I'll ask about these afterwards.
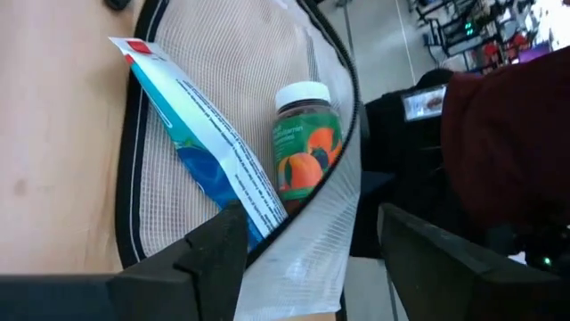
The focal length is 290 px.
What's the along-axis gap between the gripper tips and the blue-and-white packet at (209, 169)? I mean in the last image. 9.1 centimetres
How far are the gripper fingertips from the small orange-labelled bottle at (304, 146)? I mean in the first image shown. 13.6 centimetres
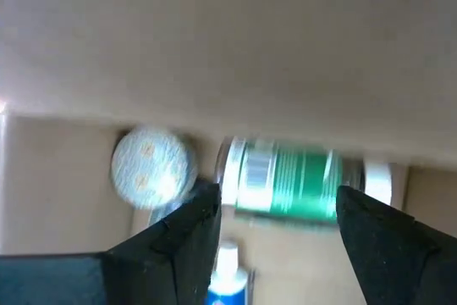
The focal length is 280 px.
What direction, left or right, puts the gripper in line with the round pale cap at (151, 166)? left
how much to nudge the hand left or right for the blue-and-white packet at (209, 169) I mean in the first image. left by 6.5 centimetres
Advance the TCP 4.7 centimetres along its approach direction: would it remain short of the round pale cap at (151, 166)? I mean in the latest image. yes
